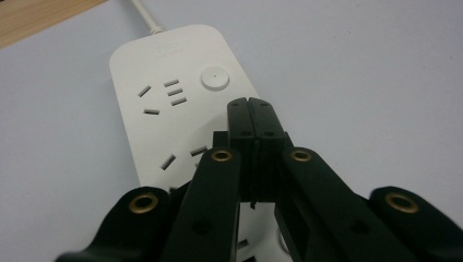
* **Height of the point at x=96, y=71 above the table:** 0 centimeters
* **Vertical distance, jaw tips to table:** 4 centimeters
